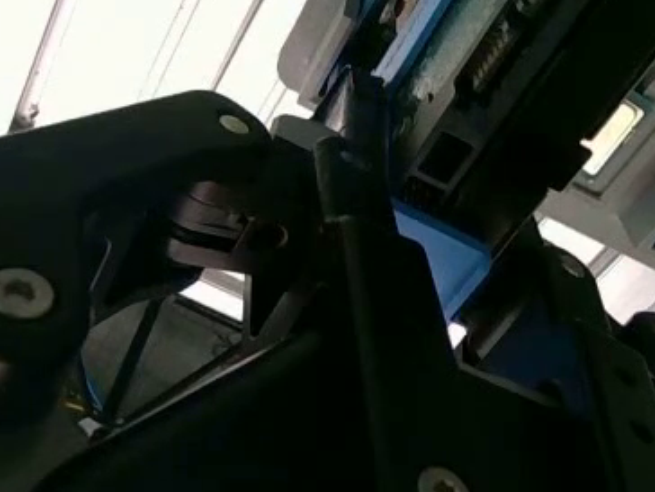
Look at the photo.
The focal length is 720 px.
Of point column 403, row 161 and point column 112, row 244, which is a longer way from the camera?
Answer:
Point column 403, row 161.
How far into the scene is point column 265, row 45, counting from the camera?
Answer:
~26.2cm.
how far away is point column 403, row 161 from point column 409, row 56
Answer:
~3.2cm.
